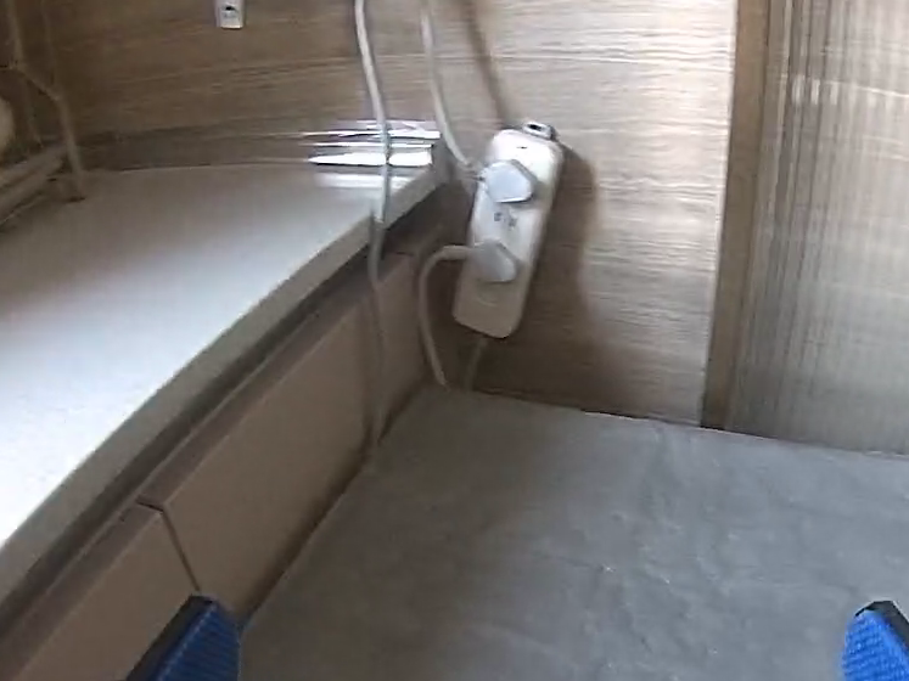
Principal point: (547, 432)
### Determine the 3D coordinates of the power strip in the camera frame, defined as x forward, y left, z up, and express them in mm.
(540, 23, 134)

